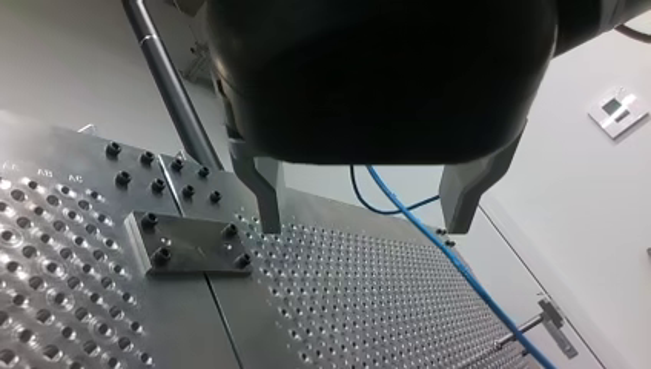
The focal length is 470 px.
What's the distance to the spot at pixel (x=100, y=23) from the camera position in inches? The distance between the camera and the spot at pixel (x=100, y=23) comes out to 73.5 inches.
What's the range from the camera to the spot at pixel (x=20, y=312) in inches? The spot at pixel (x=20, y=312) has a depth from the camera of 9.1 inches.
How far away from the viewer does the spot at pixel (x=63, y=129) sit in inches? The estimated depth of the spot at pixel (x=63, y=129) from the camera is 13.3 inches.
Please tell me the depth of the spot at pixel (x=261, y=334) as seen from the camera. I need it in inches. The camera is separated from the spot at pixel (x=261, y=334) by 13.9 inches.
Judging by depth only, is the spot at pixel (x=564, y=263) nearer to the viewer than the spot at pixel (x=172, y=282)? no
